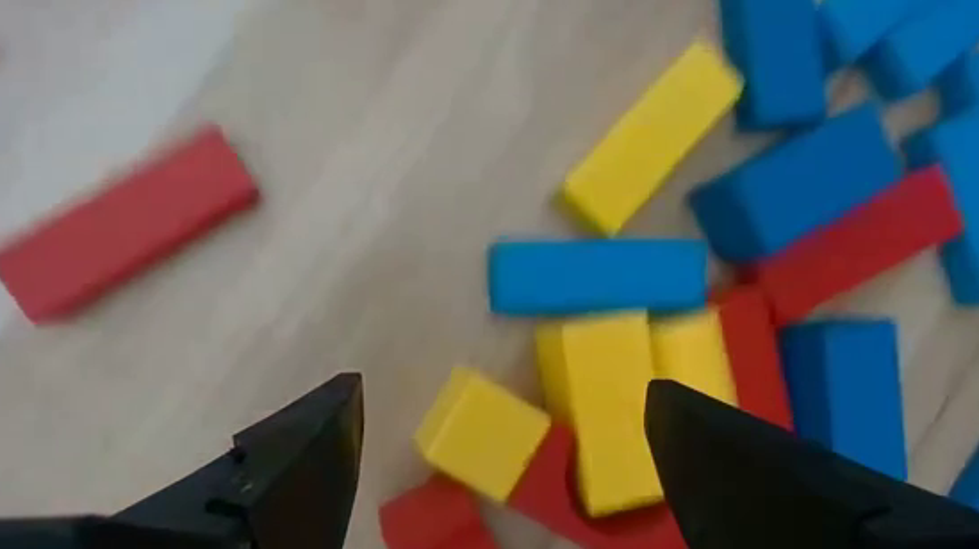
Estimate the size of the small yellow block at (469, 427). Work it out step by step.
True span ≈ 3.4 cm
Opposite edges: (434, 406), (529, 463)
Apparent span = √((529 - 434)² + (463 - 406)²) = 111 px
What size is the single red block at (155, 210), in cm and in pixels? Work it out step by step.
True span ≈ 7.5 cm
Opposite edges: (11, 294), (241, 161)
Apparent span = √((241 - 11)² + (294 - 161)²) = 266 px
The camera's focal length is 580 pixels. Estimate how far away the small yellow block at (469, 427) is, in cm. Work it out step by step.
Depth = focal length · true span / apparent span = 580 · 3.4 / 111 = 17.8 cm
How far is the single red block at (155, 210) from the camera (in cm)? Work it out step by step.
Depth = focal length · true span / apparent span = 580 · 7.5 / 266 = 16.4 cm
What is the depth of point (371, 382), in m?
0.198
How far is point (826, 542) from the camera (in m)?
0.063
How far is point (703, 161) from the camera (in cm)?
21.9
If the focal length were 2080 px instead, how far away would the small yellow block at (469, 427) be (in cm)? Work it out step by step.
Depth = focal length · true span / apparent span = 2080 · 3.4 / 111 = 63.7 cm
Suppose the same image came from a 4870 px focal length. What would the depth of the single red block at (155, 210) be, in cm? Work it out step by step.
Depth = focal length · true span / apparent span = 4870 · 7.5 / 266 = 137.3 cm
